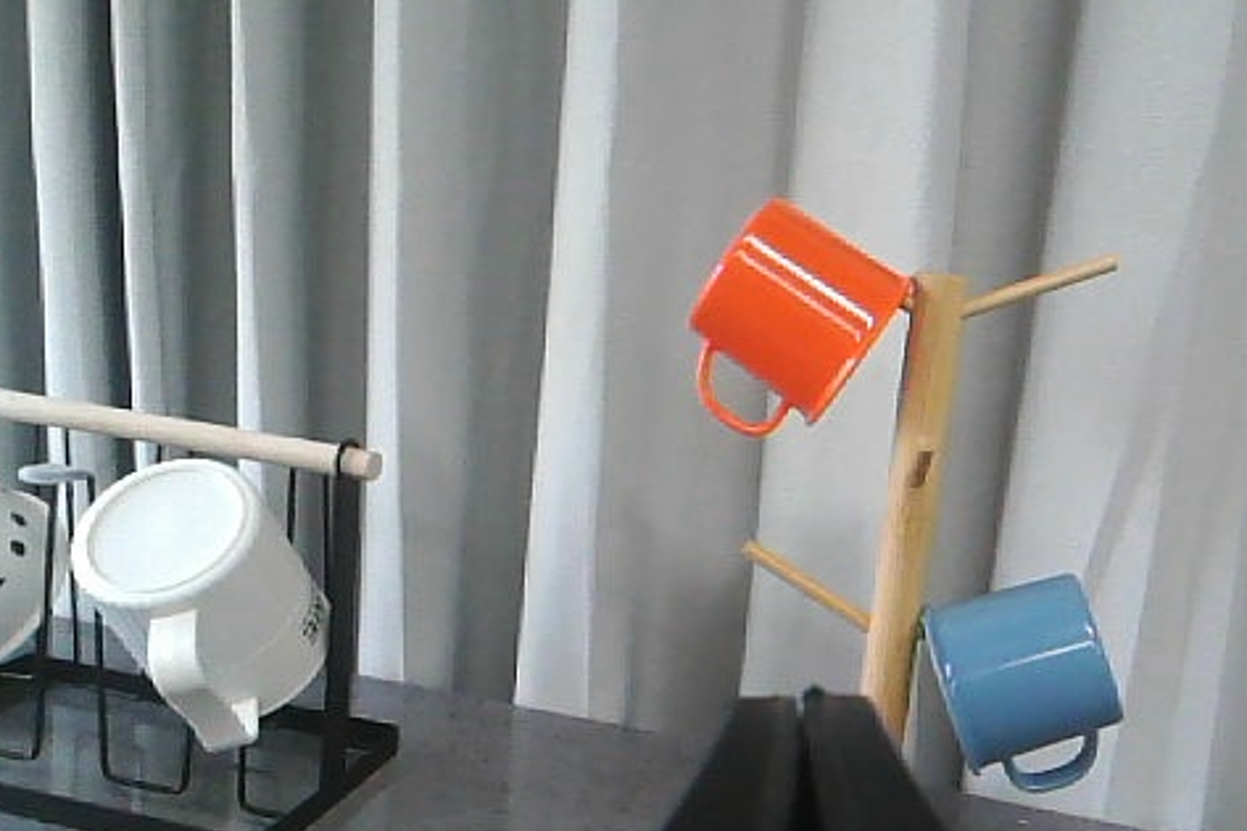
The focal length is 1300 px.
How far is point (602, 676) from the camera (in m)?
0.76
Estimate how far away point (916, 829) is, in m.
0.09
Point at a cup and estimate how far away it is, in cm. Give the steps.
Position in the image: (1018, 652)
Edge pixels: (950, 711), (1106, 662)
Apparent size = √((1106 - 950)² + (711 - 662)²) = 164 px
Actual size ≈ 6.7 cm
Distance = focal length · actual size / apparent size = 1300 · 6.7 / 164 = 53.1 cm
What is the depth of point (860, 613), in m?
0.56
